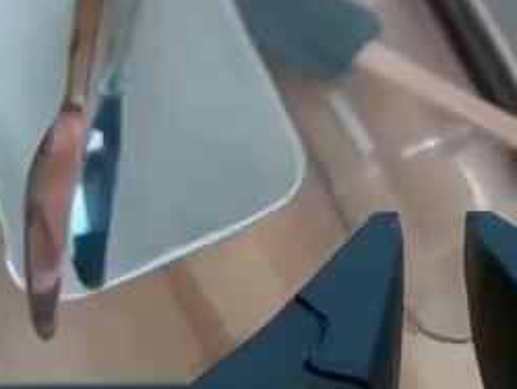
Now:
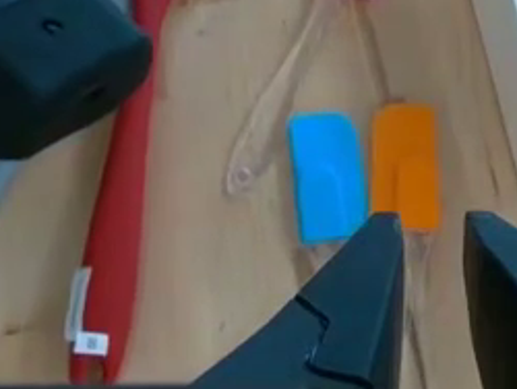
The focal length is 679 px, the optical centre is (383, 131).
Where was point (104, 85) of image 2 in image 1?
moved
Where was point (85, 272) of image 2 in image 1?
out of view
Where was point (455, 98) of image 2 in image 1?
out of view
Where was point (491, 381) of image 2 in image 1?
on the gripper
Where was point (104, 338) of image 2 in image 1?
out of view
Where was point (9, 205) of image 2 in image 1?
out of view
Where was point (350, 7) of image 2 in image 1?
out of view
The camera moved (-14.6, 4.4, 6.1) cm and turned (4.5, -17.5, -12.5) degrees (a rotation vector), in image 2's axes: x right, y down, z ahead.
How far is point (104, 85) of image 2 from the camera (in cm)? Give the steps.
In image 1: it moved, so can't triangulate
Depth ≈ 22.7 cm
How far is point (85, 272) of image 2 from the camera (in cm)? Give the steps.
In image 1: out of view, so can't triangulate
Depth ≈ 27.0 cm
